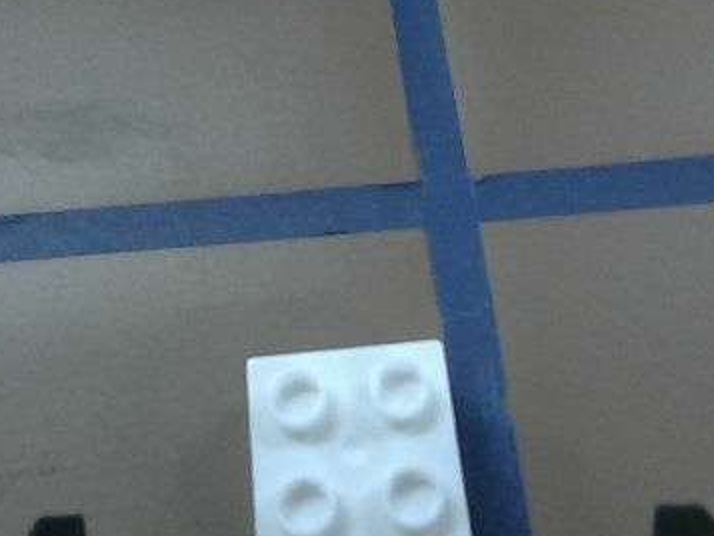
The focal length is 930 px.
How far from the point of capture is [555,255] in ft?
0.588

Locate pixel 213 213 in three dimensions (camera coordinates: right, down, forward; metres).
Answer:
(-0.029, -0.011, 0.183)

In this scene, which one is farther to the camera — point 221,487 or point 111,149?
point 111,149

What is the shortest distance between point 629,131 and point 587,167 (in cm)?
1.2

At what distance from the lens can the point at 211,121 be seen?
19.0cm

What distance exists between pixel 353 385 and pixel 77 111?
89 mm

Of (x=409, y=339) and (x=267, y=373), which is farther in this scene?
(x=409, y=339)

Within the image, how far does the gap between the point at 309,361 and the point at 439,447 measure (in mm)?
24

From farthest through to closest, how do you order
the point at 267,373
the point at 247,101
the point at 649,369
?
the point at 247,101 > the point at 649,369 > the point at 267,373

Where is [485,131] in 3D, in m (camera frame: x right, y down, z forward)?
(0.026, -0.028, 0.189)

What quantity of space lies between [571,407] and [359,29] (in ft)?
0.293

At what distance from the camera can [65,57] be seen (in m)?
0.197

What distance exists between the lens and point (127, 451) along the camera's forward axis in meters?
0.166

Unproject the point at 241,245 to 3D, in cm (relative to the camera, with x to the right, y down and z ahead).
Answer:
(-2.3, -0.4, 18.0)

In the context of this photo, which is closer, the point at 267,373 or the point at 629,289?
the point at 267,373

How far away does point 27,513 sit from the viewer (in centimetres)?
16.2

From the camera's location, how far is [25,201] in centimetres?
18.4

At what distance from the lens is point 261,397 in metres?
0.149

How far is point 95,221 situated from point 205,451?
0.051 m

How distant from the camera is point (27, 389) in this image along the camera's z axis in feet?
0.559

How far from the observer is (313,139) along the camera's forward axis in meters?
0.189

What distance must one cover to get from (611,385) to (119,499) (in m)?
0.089

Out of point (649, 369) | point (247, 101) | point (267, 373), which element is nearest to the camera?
point (267, 373)
